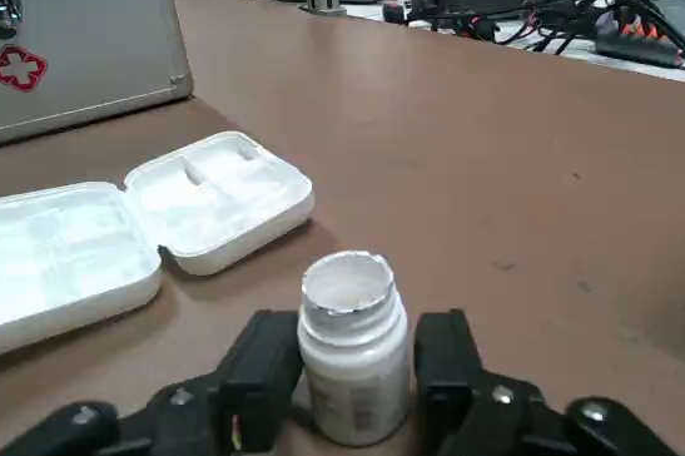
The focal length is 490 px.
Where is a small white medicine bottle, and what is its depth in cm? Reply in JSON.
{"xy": [352, 355], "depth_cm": 13.0}
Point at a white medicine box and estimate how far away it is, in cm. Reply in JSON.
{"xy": [138, 218], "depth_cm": 24.5}
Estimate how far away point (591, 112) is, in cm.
38.6
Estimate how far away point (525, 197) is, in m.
0.28
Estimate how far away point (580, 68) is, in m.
0.49
